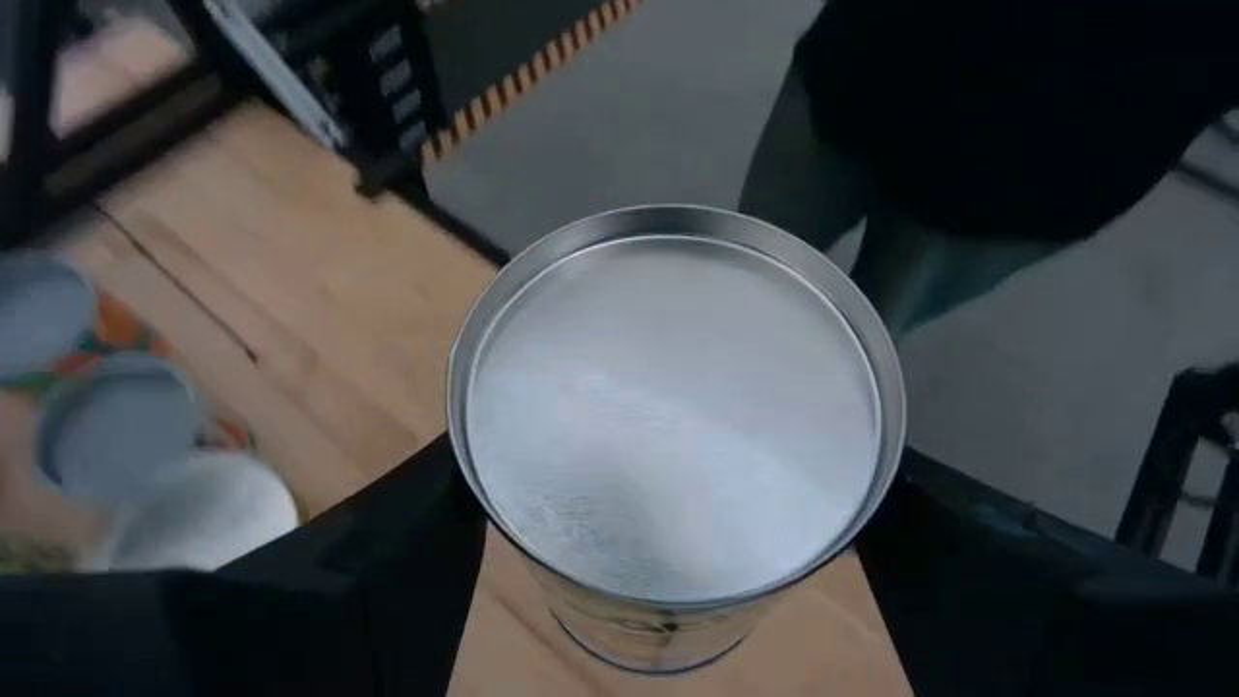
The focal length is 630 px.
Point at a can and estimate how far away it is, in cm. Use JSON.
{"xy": [678, 380], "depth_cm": 9.7}
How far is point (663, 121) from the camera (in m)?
1.94
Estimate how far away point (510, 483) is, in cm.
9.0
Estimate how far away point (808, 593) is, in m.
0.44
